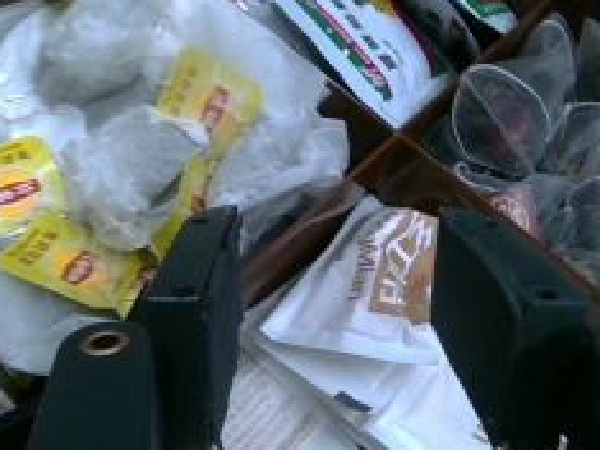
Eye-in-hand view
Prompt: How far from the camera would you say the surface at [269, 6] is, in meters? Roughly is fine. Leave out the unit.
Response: 0.18

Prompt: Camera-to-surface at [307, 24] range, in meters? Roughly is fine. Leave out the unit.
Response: 0.18

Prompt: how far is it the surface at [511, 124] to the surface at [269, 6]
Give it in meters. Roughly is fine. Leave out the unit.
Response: 0.09

